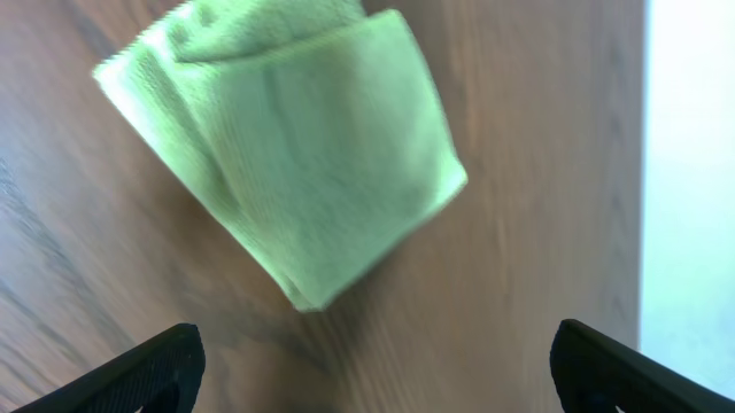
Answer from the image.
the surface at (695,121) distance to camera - 486 millimeters.
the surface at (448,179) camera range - 232 millimeters.
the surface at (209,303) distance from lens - 193 millimeters.
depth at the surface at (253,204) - 164 millimeters.
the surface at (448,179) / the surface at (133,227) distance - 170 millimeters.
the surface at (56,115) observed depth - 141 millimeters.
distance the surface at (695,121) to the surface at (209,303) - 611 millimeters.
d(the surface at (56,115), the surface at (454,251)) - 263 millimeters.
